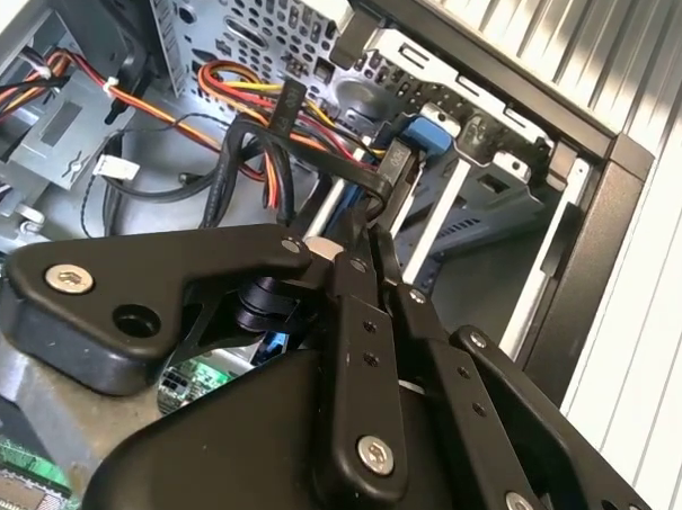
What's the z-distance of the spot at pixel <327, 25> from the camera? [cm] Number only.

16.5

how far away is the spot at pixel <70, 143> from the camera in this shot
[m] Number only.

0.236

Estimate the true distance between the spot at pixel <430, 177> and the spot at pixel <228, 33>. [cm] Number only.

12.3

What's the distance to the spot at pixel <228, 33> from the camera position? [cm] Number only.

22.0

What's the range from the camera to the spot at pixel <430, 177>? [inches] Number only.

8.1

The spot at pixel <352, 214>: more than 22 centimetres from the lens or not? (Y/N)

N

